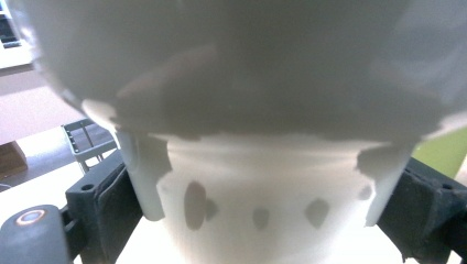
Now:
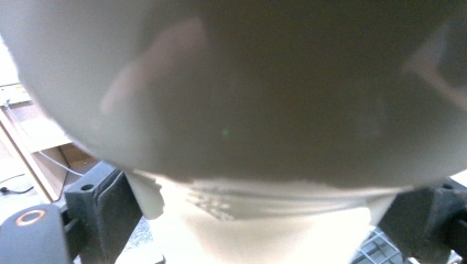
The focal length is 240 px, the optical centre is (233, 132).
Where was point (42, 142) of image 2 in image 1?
out of view
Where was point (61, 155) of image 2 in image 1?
out of view
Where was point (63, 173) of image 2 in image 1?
out of view
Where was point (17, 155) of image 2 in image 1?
out of view
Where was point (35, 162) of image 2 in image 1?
out of view
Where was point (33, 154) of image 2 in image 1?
out of view
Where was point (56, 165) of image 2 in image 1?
out of view
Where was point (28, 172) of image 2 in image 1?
out of view
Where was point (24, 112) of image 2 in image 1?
out of view
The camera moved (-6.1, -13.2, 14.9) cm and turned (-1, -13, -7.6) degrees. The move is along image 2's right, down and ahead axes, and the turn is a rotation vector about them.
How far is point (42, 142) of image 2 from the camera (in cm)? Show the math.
Same point in image 1: out of view, so can't triangulate
Depth ≈ 122.2 cm
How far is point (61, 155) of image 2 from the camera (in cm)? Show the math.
Same point in image 1: out of view, so can't triangulate
Depth ≈ 151.0 cm
